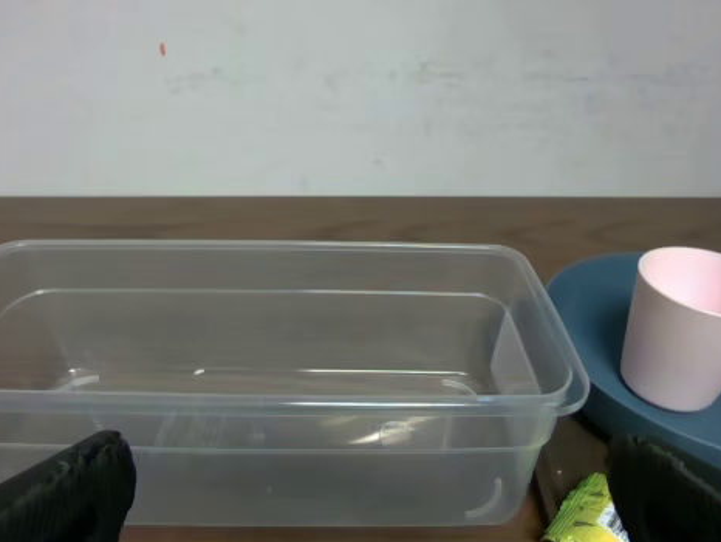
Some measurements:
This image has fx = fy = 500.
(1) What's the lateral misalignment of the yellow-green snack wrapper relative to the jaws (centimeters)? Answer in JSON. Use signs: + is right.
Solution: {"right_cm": 9.9}
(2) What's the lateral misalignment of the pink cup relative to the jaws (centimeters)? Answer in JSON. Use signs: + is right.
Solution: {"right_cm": 17.8}
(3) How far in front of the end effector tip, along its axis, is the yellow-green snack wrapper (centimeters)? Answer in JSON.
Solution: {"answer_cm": 8.1}
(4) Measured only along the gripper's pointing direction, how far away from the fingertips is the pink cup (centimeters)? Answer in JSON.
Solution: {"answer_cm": 16.6}
